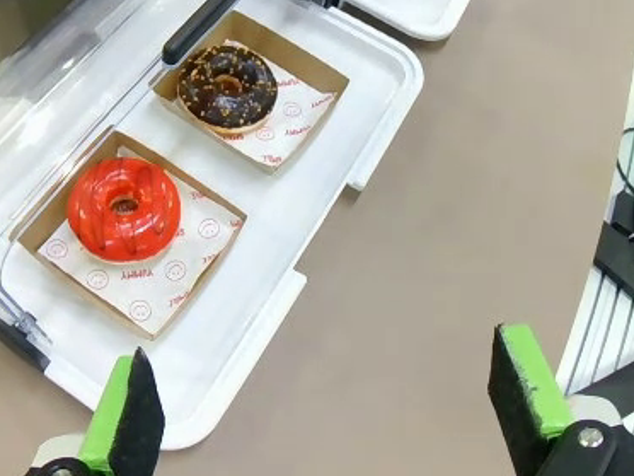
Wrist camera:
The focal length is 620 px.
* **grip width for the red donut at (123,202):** 91 mm
